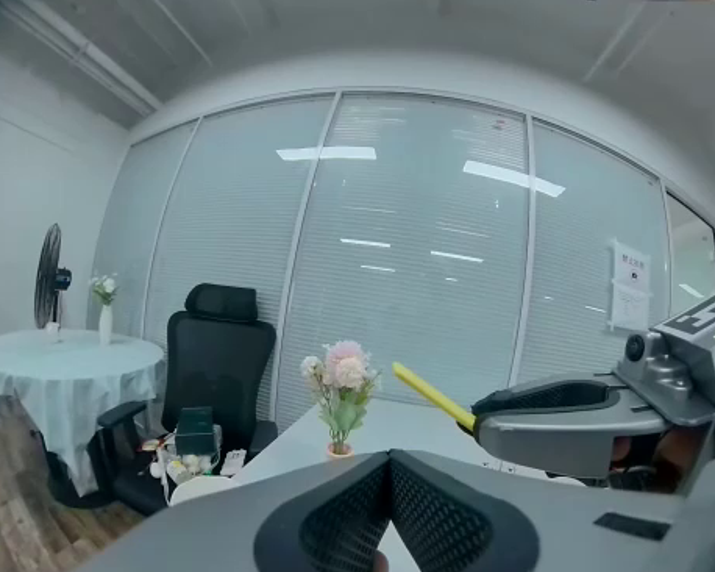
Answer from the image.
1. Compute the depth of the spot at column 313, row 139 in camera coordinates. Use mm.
Approximately 1278 mm.
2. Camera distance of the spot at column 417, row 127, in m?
It's roughly 1.169 m from the lens.
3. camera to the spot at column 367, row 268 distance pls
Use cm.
I'd estimate 108.4 cm.
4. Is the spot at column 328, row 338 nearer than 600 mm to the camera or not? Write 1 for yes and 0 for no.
0
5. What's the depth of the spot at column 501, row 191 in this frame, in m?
That's 1.025 m.
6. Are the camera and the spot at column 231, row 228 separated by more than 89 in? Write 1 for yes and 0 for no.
0
